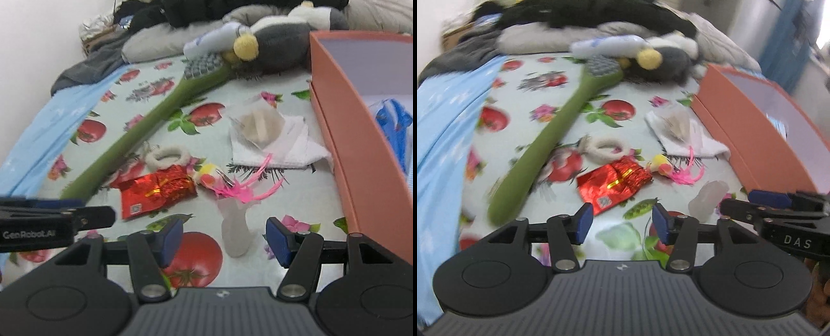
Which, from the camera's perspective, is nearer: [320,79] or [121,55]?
[320,79]

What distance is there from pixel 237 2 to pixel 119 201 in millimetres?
631

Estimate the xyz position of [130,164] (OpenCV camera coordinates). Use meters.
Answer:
(-0.125, -0.007, 0.376)

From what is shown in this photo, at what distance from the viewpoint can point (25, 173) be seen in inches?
17.77

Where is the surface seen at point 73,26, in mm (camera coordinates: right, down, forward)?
(-1074, -1093, 1412)

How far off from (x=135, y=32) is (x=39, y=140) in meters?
0.647

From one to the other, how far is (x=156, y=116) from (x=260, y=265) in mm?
311

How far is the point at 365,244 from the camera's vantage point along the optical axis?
0.233 ft

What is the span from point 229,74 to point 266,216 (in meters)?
0.332

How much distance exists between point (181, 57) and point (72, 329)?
69.6cm

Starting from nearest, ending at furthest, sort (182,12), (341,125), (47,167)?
(341,125)
(47,167)
(182,12)

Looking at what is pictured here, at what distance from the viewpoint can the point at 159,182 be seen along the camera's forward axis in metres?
0.303

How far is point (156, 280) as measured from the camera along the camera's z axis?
0.062m

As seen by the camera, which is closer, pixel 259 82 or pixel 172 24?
pixel 259 82

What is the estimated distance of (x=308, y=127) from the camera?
0.325 meters

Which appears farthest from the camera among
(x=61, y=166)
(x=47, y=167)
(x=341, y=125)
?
(x=47, y=167)

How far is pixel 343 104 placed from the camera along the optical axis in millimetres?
197

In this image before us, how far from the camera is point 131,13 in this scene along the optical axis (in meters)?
1.511

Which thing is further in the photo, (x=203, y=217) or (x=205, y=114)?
(x=205, y=114)

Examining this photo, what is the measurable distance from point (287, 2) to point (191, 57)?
12.14 inches

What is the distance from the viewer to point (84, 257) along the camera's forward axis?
0.078m

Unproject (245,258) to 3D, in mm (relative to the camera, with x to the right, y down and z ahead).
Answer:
(37, 91, 224)

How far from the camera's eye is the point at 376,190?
13.7 centimetres
